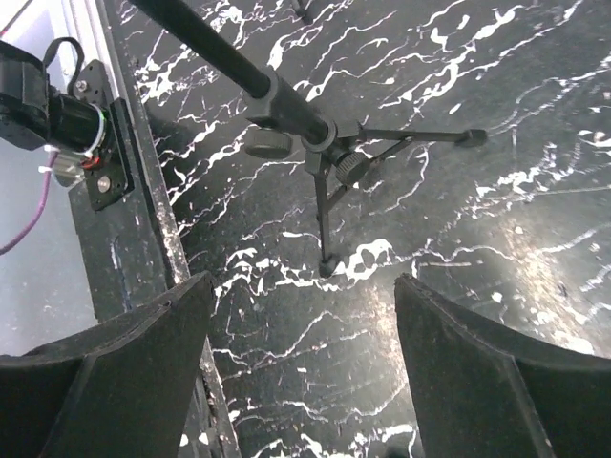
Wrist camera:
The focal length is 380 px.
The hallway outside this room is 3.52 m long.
Question: Quick sanity check: the spot at column 110, row 197 more than 40 inches out from the camera? Write 1 for yes and 0 for no.
Answer: 0

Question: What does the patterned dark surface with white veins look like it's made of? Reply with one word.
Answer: Marble

Question: What's the range from the camera to the spot at column 581, row 183? Use inches. Leave out the unit.
Answer: 9.6

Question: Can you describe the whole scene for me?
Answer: A small black stand with splayed legs and a thick pole rests on a shiny dark surface with white veins. Two dark gripper fingers reach in from the bottom, and on the left there is a black cylindrical device on a metal plate with a pinkish cable nearby. Spots of light reflect off the surface on the right.

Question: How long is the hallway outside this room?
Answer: The hallway outside this room is 3.52 m long.

Question: Tell me the distance from the viewpoint to the point at column 320, row 134. Use inches. Leave out the unit.
Answer: 8.2

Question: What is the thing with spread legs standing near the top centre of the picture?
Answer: A small black tripod stand

